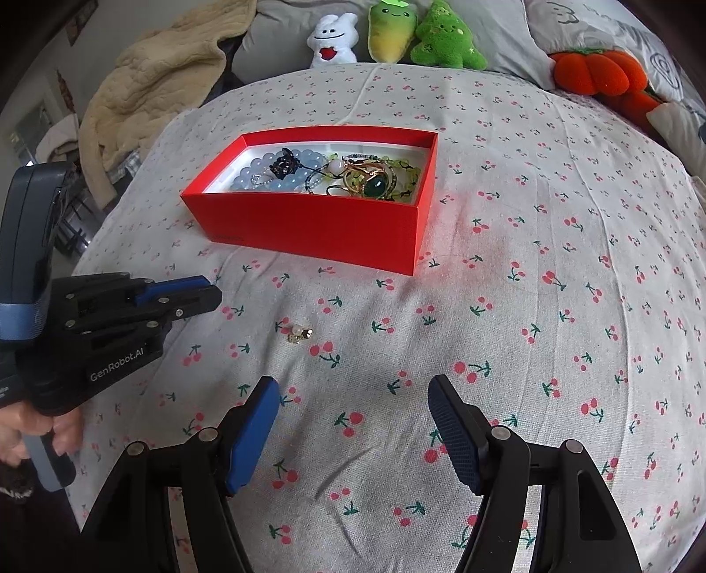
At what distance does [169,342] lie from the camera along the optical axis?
0.530 ft

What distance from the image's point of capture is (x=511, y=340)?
0.420 feet

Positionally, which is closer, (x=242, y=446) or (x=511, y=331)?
(x=242, y=446)

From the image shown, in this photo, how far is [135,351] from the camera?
9.5cm

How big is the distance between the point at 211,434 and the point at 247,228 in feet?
0.480

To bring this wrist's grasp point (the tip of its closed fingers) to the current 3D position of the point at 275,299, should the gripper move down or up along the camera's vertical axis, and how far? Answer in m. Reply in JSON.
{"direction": "up", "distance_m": 0.043}

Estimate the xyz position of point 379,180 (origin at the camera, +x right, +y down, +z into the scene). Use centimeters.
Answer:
(1.5, -7.7, 14.8)

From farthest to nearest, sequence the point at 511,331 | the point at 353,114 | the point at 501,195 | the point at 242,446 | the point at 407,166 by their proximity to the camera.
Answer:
the point at 353,114 > the point at 501,195 > the point at 407,166 > the point at 511,331 > the point at 242,446

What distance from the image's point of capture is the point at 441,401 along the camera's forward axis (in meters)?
0.096

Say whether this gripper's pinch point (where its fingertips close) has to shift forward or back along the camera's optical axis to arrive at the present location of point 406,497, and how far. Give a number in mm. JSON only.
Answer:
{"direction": "back", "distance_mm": 32}

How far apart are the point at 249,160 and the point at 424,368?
21.9 cm

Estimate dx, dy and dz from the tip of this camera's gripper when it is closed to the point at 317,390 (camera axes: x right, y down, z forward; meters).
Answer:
(-0.020, 0.005, 0.007)

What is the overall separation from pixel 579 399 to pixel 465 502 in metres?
0.081

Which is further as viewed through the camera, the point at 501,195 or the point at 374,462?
the point at 501,195

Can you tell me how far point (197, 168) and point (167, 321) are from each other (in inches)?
11.86

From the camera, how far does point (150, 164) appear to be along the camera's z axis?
0.452 meters

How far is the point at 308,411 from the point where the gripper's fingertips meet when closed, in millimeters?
29

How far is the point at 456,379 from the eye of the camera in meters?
0.124

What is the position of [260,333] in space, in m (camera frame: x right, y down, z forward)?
(-0.057, 0.014, 0.159)

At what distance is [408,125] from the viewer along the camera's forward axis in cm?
24.5

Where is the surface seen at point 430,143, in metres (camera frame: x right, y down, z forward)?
(0.055, -0.119, 0.163)

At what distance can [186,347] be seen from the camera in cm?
15.8

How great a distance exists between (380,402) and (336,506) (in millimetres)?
55

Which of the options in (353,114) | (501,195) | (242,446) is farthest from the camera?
(353,114)

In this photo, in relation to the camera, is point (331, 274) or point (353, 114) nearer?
point (331, 274)

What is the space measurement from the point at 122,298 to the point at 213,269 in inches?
3.06

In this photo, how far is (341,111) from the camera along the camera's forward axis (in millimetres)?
302
